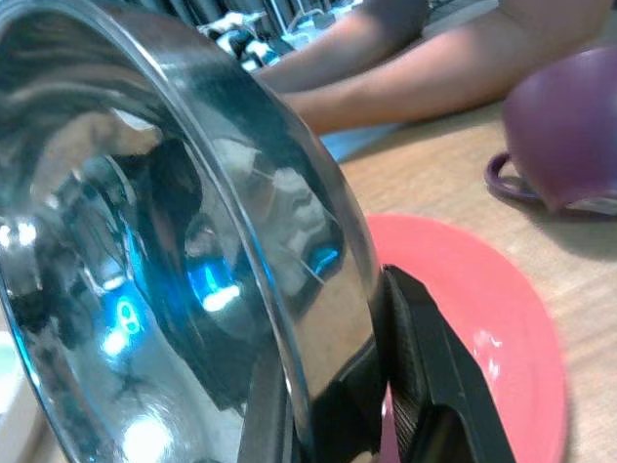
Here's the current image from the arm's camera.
the spot at [74, 212] depth (cm): 16.8
the spot at [546, 265] depth (cm): 20.7
the spot at [95, 380] depth (cm): 17.7
the spot at [603, 431] depth (cm): 14.6
the spot at [400, 412] depth (cm): 7.2
the spot at [433, 92] depth (cm): 35.4
the spot at [105, 200] observed depth (cm): 16.7
straight-line distance the spot at [433, 92] to the spot at [105, 200] (cm): 29.6
